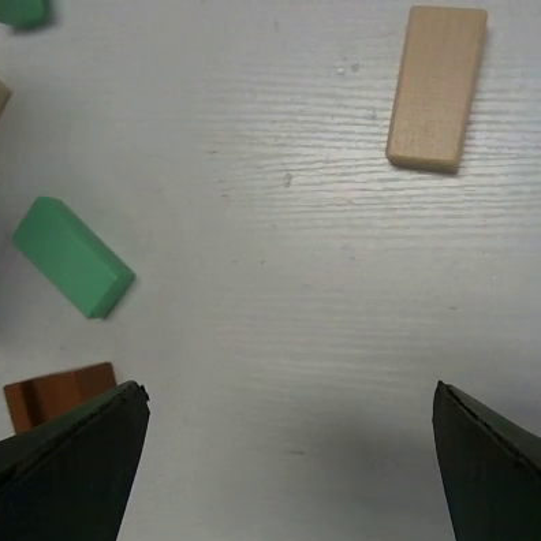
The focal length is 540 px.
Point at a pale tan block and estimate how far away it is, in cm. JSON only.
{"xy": [443, 47], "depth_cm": 20.7}
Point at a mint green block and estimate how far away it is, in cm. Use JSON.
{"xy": [63, 249], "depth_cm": 26.2}
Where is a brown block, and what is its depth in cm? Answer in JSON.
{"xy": [43, 399], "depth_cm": 26.6}
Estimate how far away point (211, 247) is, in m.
0.257
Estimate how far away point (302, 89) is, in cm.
23.7
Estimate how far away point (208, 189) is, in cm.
25.4
